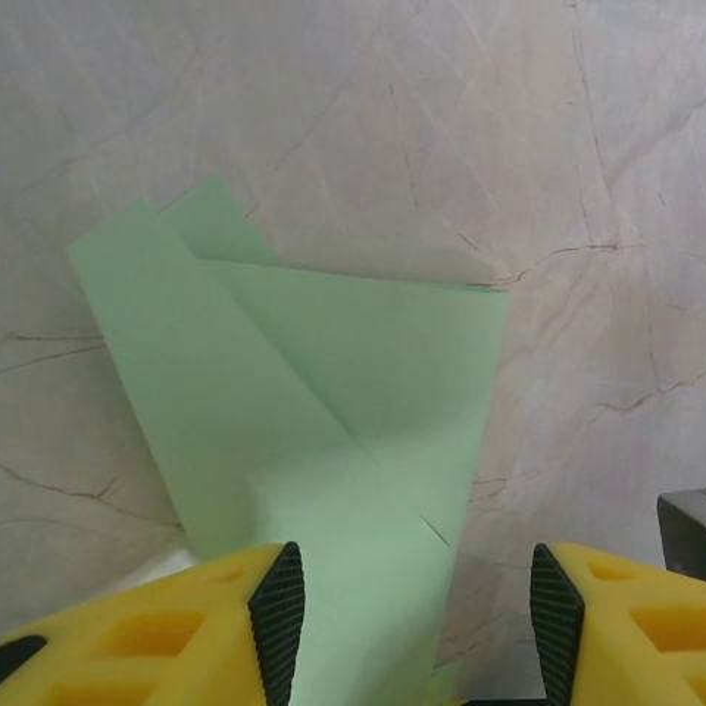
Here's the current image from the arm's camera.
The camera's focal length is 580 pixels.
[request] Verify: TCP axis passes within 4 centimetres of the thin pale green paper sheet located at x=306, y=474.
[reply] yep
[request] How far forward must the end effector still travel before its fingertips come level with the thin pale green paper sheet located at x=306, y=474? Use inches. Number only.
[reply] 0.8
